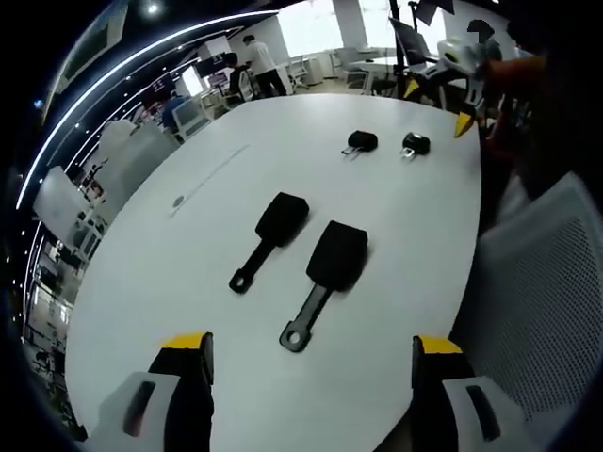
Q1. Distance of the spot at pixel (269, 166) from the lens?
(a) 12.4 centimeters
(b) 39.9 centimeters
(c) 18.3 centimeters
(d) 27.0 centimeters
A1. (b)

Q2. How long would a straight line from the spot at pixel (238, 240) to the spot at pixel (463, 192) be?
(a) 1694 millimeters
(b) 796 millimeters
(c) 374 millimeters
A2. (c)

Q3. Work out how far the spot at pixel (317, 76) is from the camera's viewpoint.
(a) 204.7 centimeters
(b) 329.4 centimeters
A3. (b)

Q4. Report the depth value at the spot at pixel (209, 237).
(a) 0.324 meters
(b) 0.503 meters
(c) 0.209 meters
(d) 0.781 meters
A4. (a)

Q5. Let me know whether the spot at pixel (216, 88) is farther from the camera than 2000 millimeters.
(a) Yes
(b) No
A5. (a)

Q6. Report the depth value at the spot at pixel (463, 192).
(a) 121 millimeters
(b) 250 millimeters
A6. (b)

